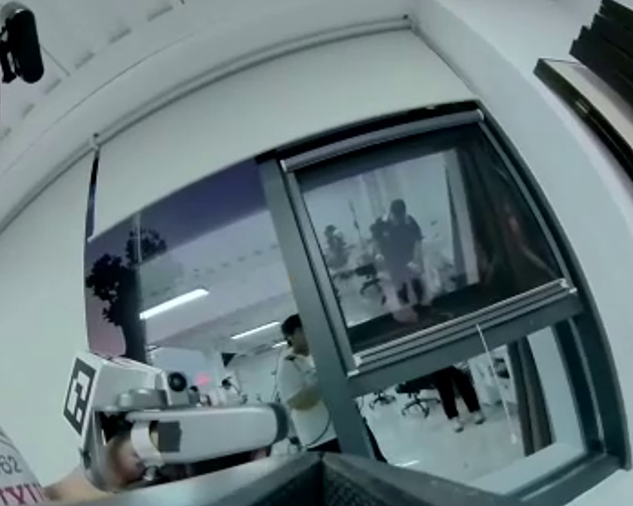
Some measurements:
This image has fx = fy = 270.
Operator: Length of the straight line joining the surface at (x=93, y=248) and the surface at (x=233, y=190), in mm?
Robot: 692
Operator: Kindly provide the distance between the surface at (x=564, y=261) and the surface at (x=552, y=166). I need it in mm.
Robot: 321
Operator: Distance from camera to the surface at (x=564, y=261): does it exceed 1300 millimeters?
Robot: No.
